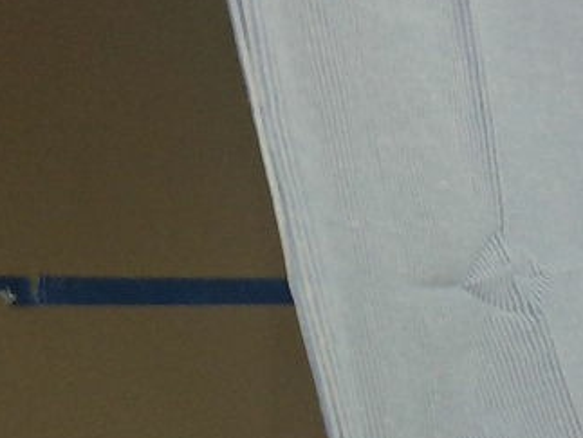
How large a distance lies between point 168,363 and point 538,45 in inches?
6.55

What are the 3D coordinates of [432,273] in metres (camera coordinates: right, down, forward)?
(0.043, 0.017, 0.257)

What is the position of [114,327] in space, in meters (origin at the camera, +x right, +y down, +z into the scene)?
(-0.058, 0.036, 0.280)

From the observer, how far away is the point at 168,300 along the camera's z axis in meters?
0.28

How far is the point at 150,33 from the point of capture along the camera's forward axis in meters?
0.28

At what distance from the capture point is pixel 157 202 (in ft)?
0.93

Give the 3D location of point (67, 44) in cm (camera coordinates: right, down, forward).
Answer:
(-7.1, -5.6, 27.4)

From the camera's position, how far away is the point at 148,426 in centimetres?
28.7

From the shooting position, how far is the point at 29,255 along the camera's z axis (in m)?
0.27

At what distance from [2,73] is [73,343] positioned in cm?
8.9

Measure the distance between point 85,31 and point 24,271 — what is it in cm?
7.9

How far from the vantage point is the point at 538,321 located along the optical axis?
0.27m

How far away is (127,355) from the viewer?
11.11 inches

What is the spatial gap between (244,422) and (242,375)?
0.056 feet

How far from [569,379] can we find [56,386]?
169 millimetres

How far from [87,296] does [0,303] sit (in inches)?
1.03

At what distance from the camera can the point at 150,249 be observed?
28.2 centimetres

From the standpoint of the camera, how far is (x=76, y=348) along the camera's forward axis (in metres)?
0.28
